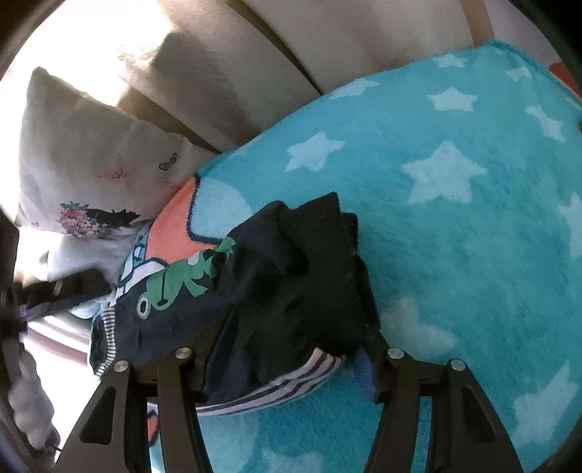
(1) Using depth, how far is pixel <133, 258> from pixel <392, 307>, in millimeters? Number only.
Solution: 400
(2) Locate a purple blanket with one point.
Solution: Purple blanket not found.
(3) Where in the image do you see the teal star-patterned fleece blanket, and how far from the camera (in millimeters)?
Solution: <454, 236>, 97 millimeters
